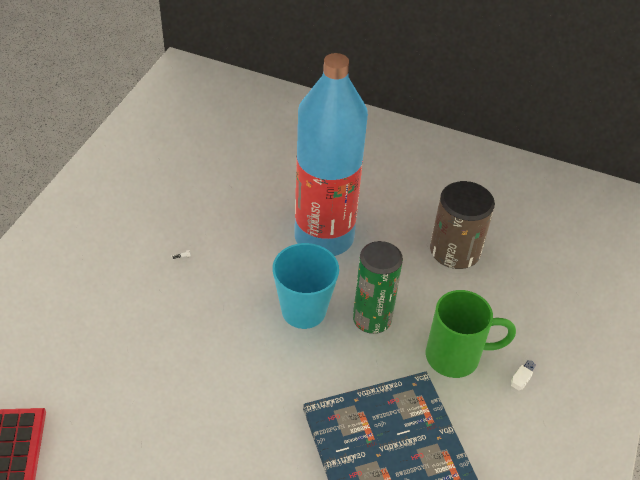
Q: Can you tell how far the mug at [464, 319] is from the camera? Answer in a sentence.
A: The picture puts the mug at [464, 319] at a depth of 112.4cm.
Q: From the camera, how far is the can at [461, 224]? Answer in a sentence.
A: The camera sees the can at [461, 224] at a depth of 115.6cm.
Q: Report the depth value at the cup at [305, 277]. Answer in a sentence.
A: Along the camera's viewing axis, the cup at [305, 277] is 116.5cm out.
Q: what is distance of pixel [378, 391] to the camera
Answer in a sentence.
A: Seen from the camera, pixel [378, 391] lies at a depth of 107.4cm.
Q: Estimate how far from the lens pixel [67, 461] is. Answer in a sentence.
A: In camera coordinates, pixel [67, 461] has a depth of 101.1cm.
